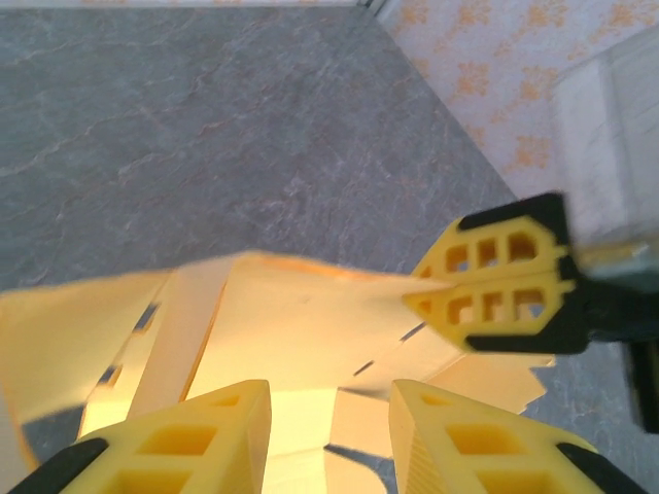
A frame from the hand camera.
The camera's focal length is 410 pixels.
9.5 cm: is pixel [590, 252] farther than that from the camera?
no
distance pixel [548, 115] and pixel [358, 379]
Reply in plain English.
Close to 49.7 cm.
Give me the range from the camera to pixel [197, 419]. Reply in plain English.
It's roughly 7.1 cm from the lens.
